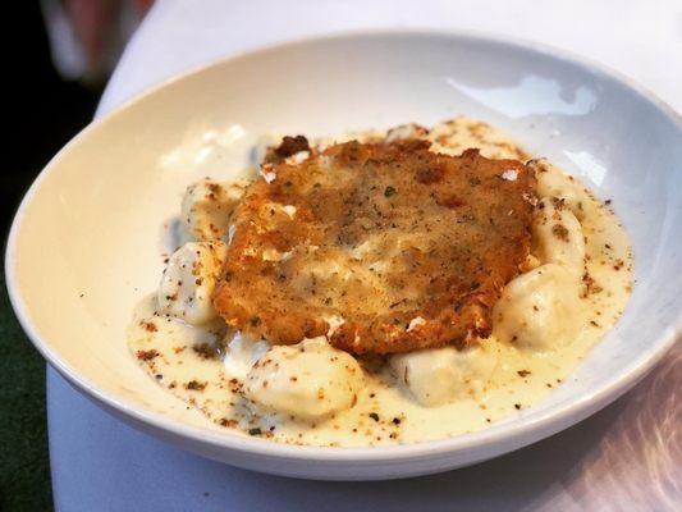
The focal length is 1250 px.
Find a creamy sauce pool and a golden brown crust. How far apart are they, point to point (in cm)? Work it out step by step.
Creamy sauce pool: at (385, 387), depth ≈ 39.5 cm
Golden brown crust: at (378, 247), depth ≈ 43.3 cm
Difference in the image plane ≈ 4.4 cm
Depth difference = 43.3 − 39.5 = 3.8 cm
Straight-line distance = √(difference in the image plane² + depth difference²) = √(4.4² + 3.8²) = 5.8 cm
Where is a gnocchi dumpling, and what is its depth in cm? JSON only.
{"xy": [305, 380], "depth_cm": 37.6}
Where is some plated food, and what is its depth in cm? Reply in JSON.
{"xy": [381, 287], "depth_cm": 42.0}
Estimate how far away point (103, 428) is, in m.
0.400
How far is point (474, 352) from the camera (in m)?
0.389
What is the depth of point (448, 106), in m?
0.544
